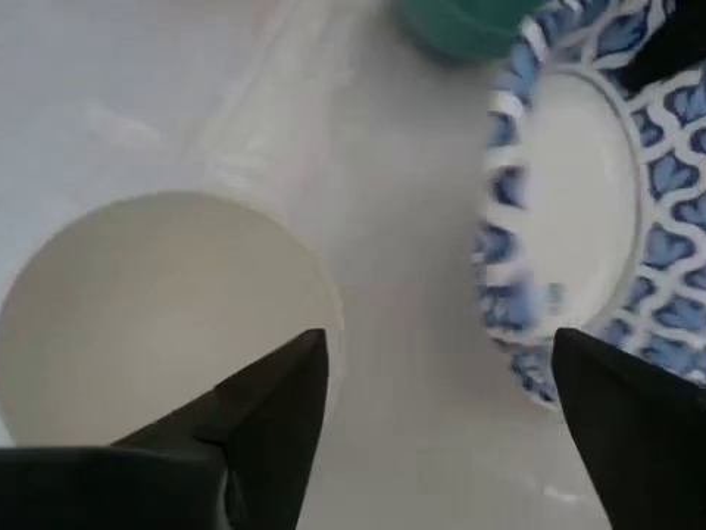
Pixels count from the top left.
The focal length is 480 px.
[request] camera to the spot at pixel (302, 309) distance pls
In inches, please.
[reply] 11.5 in.
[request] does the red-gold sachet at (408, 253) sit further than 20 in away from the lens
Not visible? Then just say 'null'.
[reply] null
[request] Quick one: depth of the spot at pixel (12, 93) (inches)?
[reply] 13.0 in.
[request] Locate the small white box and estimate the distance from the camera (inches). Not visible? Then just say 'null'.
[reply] null
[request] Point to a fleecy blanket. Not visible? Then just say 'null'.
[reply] null
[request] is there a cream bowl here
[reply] Yep.
